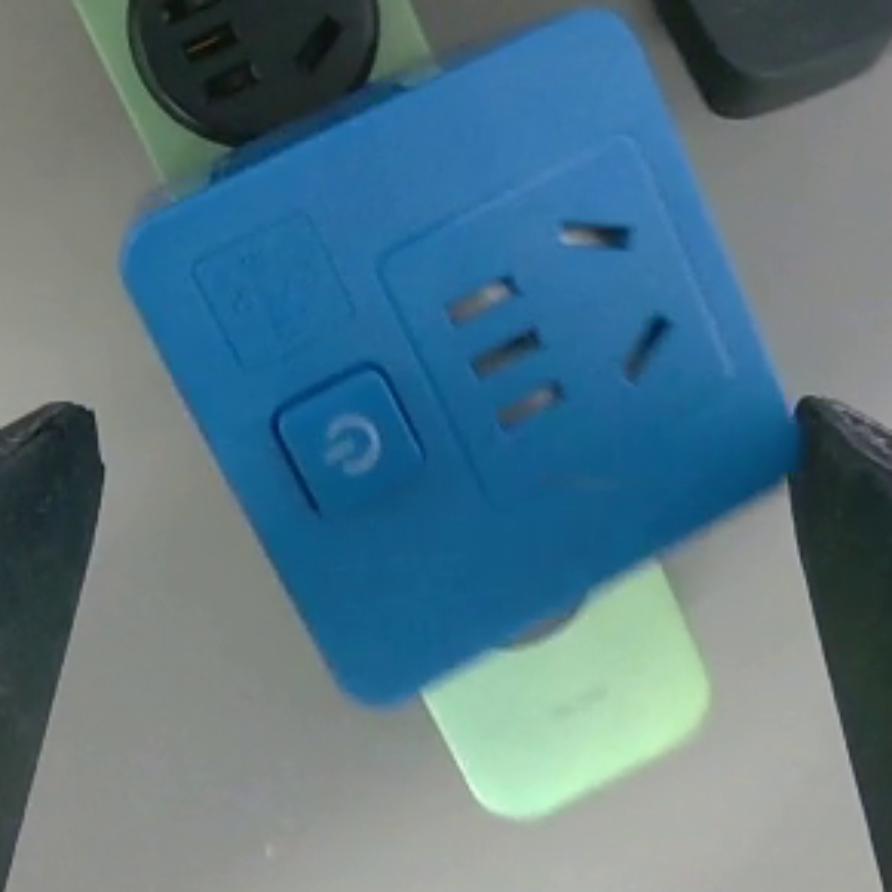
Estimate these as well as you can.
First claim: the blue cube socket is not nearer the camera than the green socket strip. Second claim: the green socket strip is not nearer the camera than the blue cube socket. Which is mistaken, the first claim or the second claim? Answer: the first claim
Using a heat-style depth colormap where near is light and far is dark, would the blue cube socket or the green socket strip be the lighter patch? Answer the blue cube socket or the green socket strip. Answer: the blue cube socket
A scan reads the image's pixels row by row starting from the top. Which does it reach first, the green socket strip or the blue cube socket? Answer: the blue cube socket
